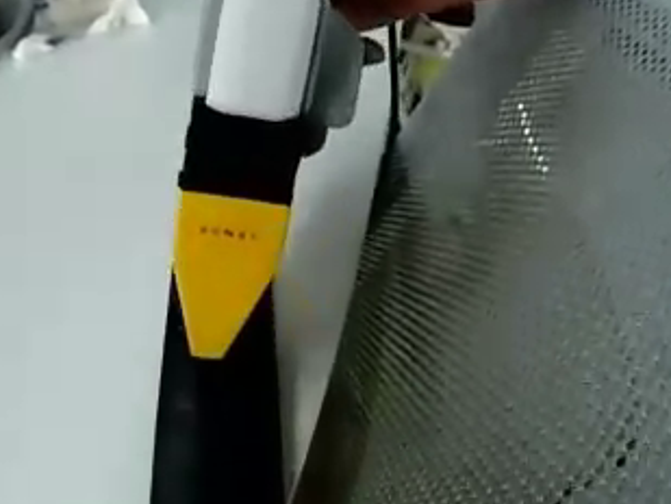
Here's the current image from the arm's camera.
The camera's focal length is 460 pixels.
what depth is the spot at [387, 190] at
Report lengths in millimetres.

239 millimetres.

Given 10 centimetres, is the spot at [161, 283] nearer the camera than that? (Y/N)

N.

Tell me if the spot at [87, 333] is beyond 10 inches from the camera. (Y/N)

N.

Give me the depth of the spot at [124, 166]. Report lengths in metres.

0.236 metres.

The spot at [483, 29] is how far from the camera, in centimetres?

20.4 centimetres.

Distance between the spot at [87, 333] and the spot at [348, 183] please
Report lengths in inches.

5.7 inches.

